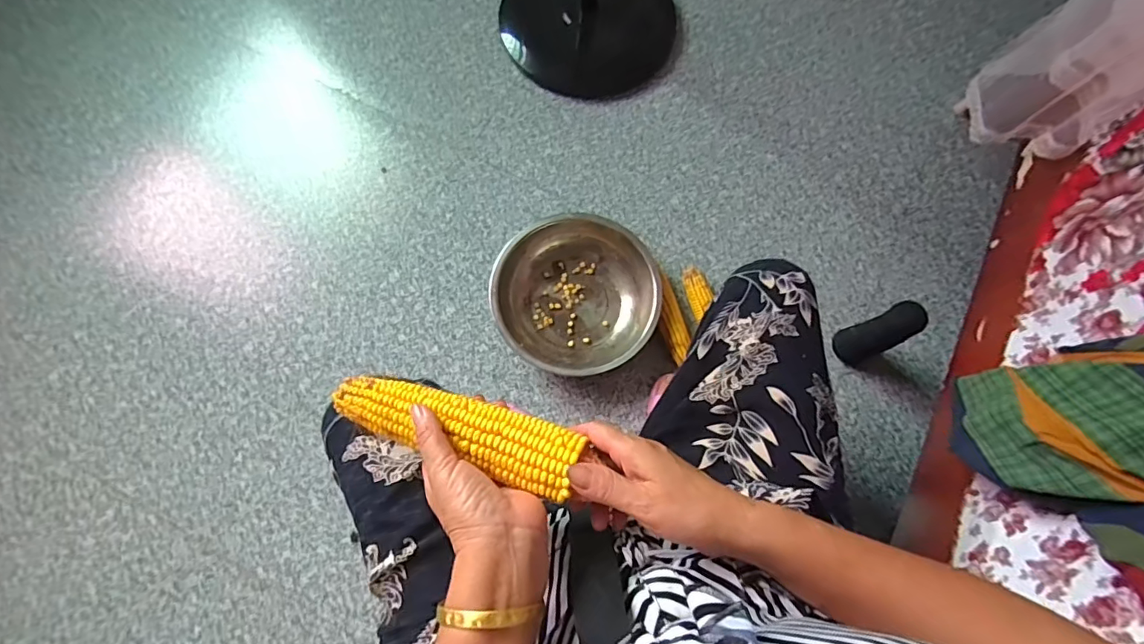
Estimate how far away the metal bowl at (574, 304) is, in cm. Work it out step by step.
Edge pixels: (488, 294), (662, 294)
True size ≈ 30.4 cm
Size in pixels = 662 − 488 = 174 px
Focal length ≈ 510 px
Depth = focal length × true size ÷ size in pixels = 510 × 30.4 ÷ 174 = 89.1 cm
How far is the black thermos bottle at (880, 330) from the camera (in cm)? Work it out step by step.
Edge pixels: (835, 355), (925, 308)
True size ≈ 16.4 cm
Size in pixels = √((925 − 835)² + (355 − 308)²) = 102 px
Depth = focal length × true size ÷ size in pixels = 510 × 16.4 ÷ 102 = 82.0 cm
